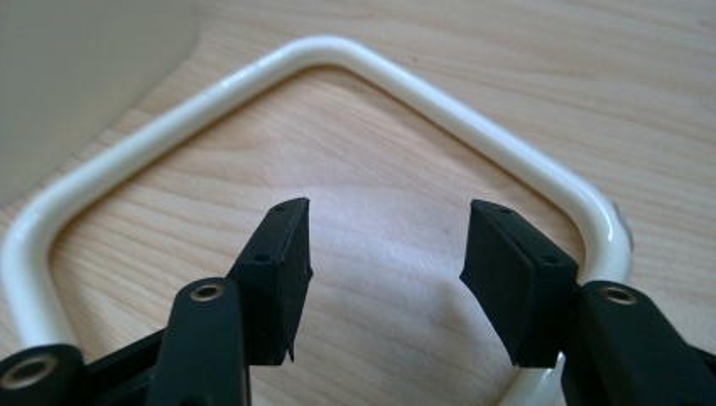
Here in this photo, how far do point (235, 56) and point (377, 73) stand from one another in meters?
0.08

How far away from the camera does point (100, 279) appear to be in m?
0.13

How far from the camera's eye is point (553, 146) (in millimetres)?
149

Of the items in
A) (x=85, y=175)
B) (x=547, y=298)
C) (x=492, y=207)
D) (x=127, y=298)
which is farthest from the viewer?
(x=85, y=175)

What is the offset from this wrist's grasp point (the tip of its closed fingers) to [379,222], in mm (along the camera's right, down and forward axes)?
(-1, 1, 23)

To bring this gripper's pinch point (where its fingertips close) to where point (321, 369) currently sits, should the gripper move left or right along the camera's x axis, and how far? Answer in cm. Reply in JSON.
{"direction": "left", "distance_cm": 2.0}

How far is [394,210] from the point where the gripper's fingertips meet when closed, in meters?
0.03

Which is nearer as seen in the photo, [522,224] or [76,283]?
[522,224]

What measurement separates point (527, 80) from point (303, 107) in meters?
0.10

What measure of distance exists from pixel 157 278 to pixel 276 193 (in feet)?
0.17

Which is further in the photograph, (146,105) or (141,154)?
(146,105)

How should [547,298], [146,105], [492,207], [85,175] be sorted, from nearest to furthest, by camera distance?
[547,298] → [492,207] → [85,175] → [146,105]

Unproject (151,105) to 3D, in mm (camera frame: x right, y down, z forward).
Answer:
(-98, -46, 174)

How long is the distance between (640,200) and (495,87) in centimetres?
7.5

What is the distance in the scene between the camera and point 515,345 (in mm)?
74

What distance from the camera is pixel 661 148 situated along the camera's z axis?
0.15 metres

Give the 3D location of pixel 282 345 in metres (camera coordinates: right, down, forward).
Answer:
(-0.015, 0.028, 0.072)

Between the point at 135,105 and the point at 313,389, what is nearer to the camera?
the point at 313,389

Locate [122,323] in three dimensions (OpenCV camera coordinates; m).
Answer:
(-0.078, 0.040, 0.121)

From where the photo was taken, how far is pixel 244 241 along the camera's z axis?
13.4 centimetres

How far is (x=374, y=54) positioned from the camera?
0.562ft

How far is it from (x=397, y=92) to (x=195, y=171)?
0.09 m

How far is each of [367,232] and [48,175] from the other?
137 mm

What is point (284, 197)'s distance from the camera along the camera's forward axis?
0.14 meters

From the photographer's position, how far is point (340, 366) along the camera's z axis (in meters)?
0.11

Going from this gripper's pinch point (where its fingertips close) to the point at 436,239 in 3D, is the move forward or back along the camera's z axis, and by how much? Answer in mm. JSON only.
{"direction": "forward", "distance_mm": 18}

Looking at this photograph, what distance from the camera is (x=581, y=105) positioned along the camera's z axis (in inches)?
6.30
